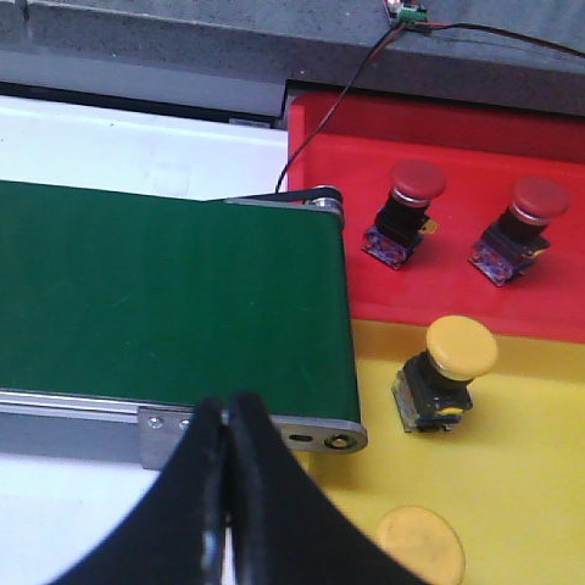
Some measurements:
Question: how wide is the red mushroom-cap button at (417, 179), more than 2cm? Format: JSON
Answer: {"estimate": true}

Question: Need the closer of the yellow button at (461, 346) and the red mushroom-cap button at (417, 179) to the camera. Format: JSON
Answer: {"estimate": "yellow button"}

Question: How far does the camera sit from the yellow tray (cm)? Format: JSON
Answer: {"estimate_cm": 35.5}

